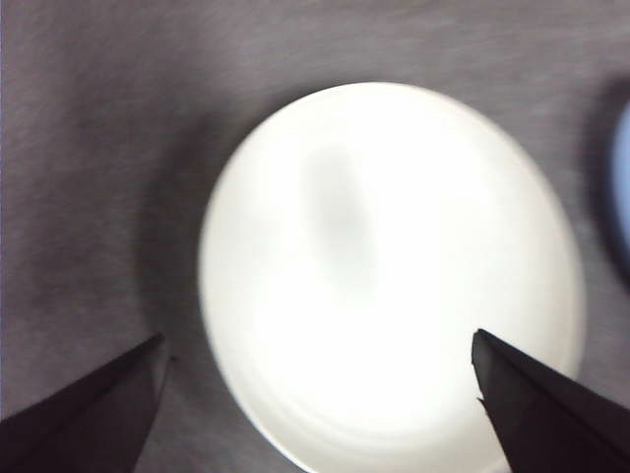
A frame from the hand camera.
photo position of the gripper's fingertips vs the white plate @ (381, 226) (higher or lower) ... Lower.
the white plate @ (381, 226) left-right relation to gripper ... Right.
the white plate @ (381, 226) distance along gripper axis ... 12.7 centimetres.
